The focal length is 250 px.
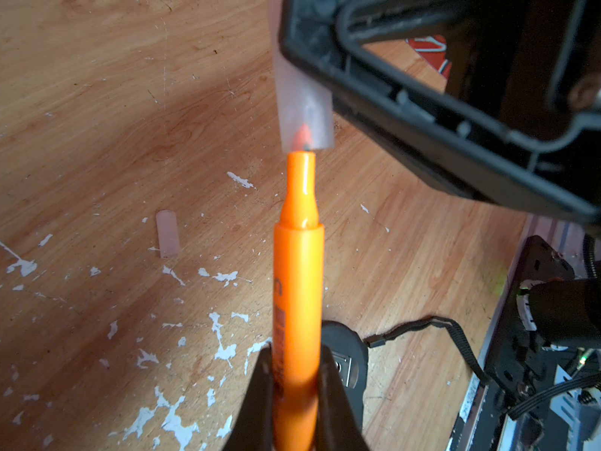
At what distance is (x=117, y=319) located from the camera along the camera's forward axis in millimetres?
187

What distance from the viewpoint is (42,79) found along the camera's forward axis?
0.727 ft

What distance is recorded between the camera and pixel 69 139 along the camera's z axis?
21.4 cm

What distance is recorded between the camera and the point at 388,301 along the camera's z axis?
10.28 inches

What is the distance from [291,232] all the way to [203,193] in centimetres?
19.3

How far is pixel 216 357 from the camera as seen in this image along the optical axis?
200 mm

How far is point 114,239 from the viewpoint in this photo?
20.2 cm

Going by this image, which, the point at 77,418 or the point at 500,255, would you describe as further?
the point at 500,255

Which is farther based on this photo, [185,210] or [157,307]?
[185,210]

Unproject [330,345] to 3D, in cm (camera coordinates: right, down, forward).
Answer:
(2.3, 8.4, 19.5)

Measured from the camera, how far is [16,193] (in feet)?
0.625

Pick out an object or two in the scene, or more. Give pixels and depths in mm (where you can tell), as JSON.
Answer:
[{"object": "short orange felt-tip marker", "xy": [298, 292]}, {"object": "wooden counter", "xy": [40, 117], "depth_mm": 212}, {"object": "whitish translucent plastic cap", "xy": [303, 113], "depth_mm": 67}]

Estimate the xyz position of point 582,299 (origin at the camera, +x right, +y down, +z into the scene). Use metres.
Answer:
(0.271, 0.067, 0.257)

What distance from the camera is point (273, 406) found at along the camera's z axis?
0.070 metres

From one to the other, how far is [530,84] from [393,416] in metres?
0.251

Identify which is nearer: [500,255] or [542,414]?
[542,414]

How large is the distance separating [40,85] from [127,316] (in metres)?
0.216

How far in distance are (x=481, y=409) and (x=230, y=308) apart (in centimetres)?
25.9
